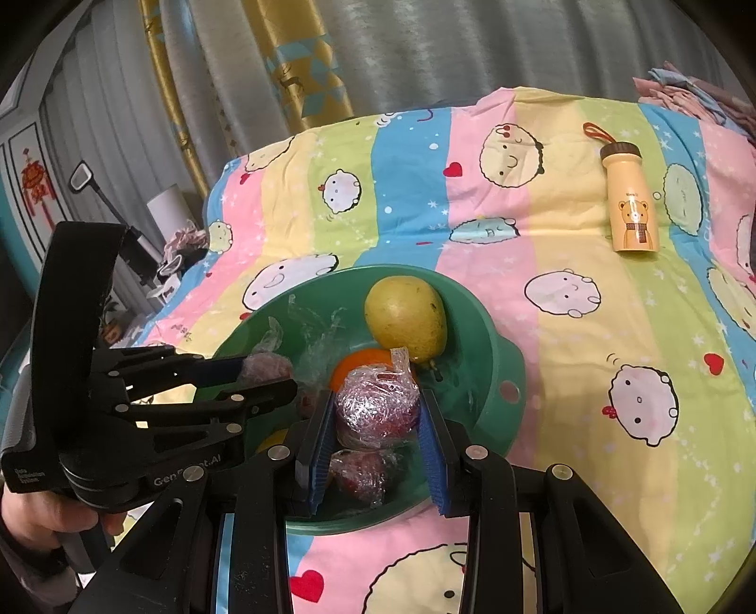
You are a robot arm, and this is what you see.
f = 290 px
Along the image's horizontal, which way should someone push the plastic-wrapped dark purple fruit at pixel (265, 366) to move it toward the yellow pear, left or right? right
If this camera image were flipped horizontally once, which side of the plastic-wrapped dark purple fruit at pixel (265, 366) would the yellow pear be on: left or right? left
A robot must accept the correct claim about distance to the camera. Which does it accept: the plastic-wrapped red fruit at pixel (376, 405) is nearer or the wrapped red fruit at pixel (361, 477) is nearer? the plastic-wrapped red fruit is nearer
